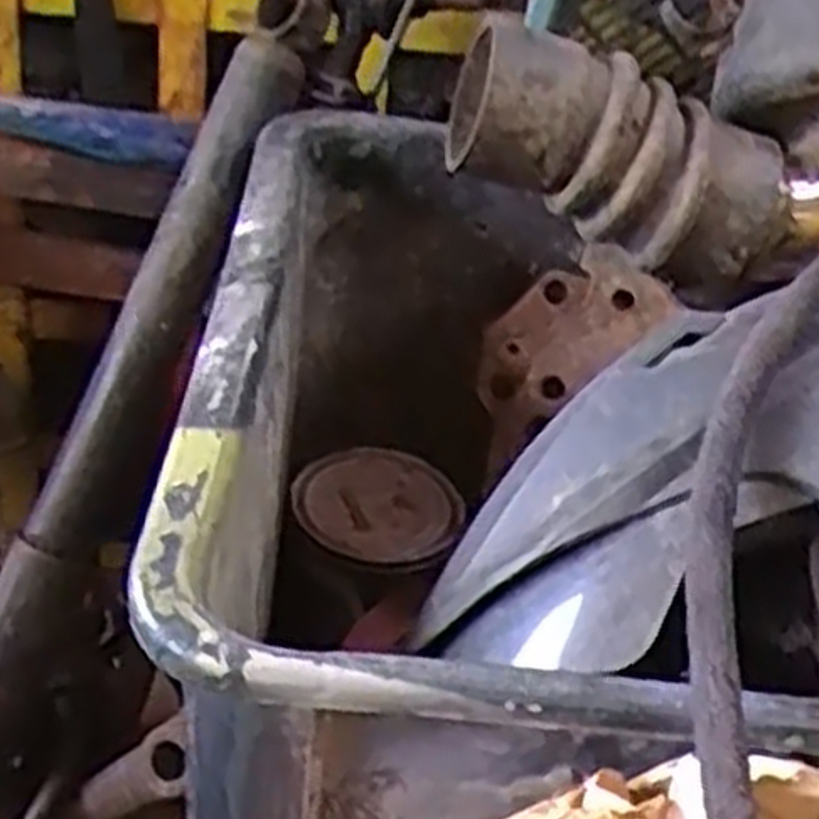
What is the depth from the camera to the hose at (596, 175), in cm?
61.8
